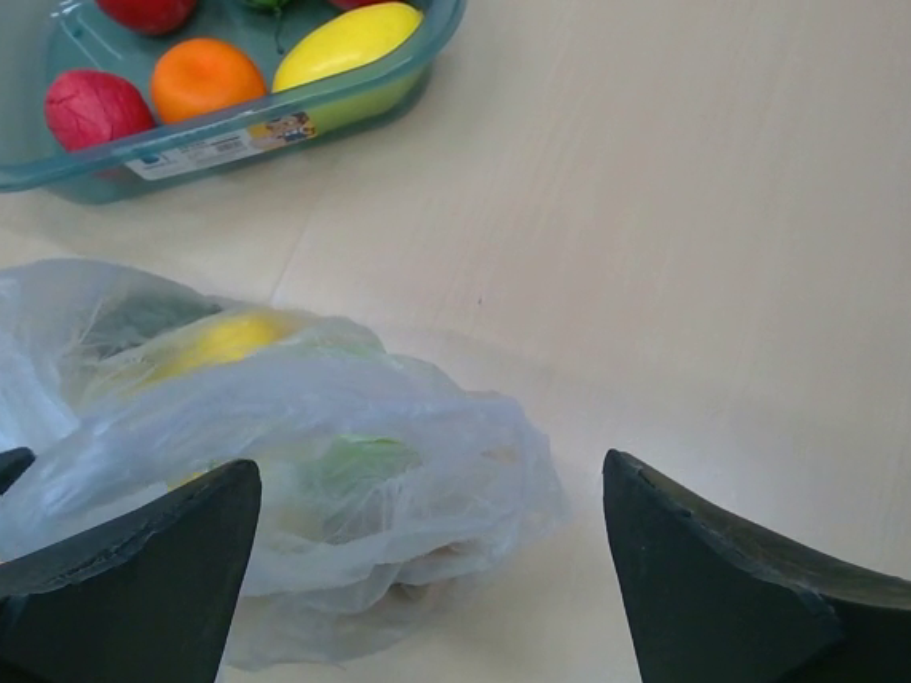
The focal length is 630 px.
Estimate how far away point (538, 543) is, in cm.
38.2
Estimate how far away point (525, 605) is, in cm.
37.6
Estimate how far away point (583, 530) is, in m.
0.380
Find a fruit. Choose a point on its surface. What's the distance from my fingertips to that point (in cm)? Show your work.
Where the fingertips would meet: at (429, 469), depth ≈ 14.9 cm
Fruit: at (205, 75), depth ≈ 40.7 cm
Ahead = object depth − fingertip depth = 40.7 − 14.9 = 25.8 cm
Right of the fingertips ≈ -15.5 cm
Down from the fingertips ≈ -22.2 cm
Total distance = √(ahead² + right² + down²) = √(25.8² + (-15.5)² + (-22.2)²) = 37.4 cm
